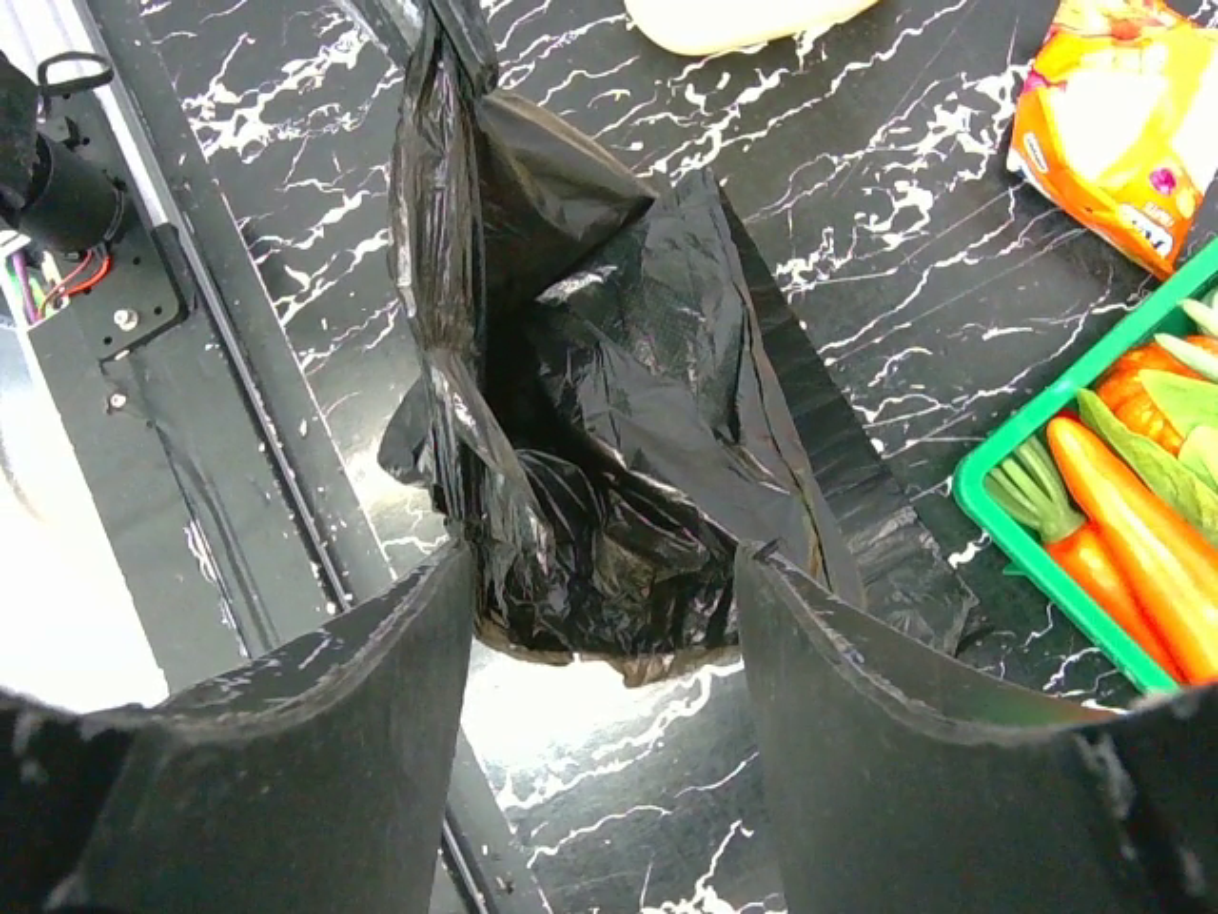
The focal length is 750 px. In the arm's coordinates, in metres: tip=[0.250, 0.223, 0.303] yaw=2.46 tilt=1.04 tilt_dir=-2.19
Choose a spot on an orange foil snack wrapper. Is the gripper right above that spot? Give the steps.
Orange foil snack wrapper: pixel (1123, 115)
Going straight down, the gripper lands at: (617, 565)
Error right in the picture ≈ 0.248 m
Error up in the picture ≈ 0.241 m
Picture right, in the arm's axes = (cos(yaw), sin(yaw)) = (cos(2.46), sin(2.46)) = (-0.777, 0.630)
Picture up, in the arm's axes = (-sin(yaw), cos(yaw)) = (-0.630, -0.777)
Move = error right × picture right + error up × picture up = 0.248 × (-0.777, 0.630) + 0.241 × (-0.630, -0.777) = (-0.345, -0.031) m
Target = tip + move = (0.250, 0.223) + (-0.345, -0.031) = (-0.095, 0.192) m
Length of the move = √((-0.345)² + (-0.031)²) = 0.346 m
Lined up (within 0.02 m)? 0.346 ≥ 0.02, so no
